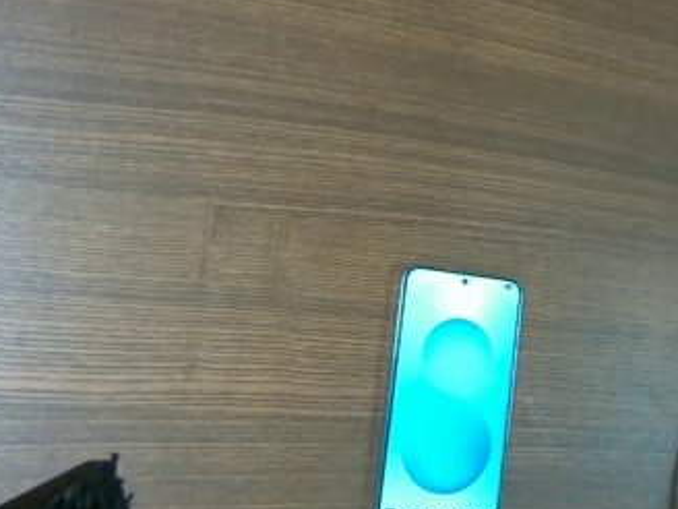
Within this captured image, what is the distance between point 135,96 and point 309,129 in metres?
0.086

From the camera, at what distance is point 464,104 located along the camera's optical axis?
1.264 ft

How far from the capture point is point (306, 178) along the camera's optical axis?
0.366 meters

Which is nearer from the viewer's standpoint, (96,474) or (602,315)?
(96,474)

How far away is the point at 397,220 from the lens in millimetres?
373

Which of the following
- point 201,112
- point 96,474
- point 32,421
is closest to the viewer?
point 96,474

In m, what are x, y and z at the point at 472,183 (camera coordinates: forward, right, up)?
(0.382, 0.078, 0.041)

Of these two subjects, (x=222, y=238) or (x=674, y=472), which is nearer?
(x=222, y=238)

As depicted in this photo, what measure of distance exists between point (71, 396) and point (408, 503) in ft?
0.572

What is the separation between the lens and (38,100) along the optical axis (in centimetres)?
34.8

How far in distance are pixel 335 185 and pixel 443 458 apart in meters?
0.159

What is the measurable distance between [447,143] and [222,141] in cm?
12.3

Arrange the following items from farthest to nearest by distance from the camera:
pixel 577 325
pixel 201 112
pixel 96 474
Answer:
pixel 577 325, pixel 201 112, pixel 96 474

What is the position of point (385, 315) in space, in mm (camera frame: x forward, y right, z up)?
(367, 26, -33)

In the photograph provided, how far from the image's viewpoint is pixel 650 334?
39.5 centimetres

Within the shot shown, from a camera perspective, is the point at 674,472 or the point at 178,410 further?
the point at 674,472

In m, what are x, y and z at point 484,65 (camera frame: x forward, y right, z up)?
(0.390, 0.087, 0.112)

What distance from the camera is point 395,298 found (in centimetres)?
36.9

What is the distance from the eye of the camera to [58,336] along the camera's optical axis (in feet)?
1.115

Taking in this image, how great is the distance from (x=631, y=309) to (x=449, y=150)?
15.1 centimetres

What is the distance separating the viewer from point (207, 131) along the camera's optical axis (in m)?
0.360

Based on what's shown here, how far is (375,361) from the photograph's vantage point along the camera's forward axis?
0.364 meters

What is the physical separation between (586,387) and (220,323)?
0.213 metres
